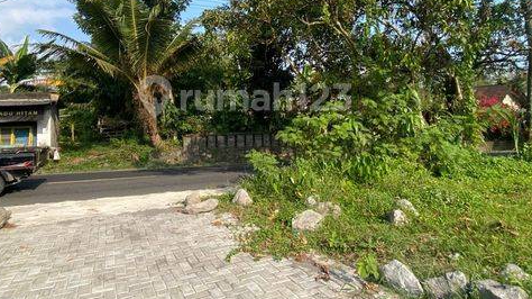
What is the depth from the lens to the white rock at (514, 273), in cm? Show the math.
Edge pixels: (506, 263), (531, 281)
Physical span across the view ≈ 24.2 cm
Apparent span = √((531 − 506)² + (281 − 263)²) = 31 px
Focal length ≈ 390 px
Distance = focal length × physical span ÷ apparent span = 390 × 24.2 ÷ 31 = 304.5 cm
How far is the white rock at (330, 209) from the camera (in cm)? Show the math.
Edge pixels: (315, 208), (341, 210)
Physical span across the view ≈ 36.8 cm
Apparent span = √((341 − 315)² + (210 − 208)²) = 26 px
Distance = focal length × physical span ÷ apparent span = 390 × 36.8 ÷ 26 = 552.0 cm
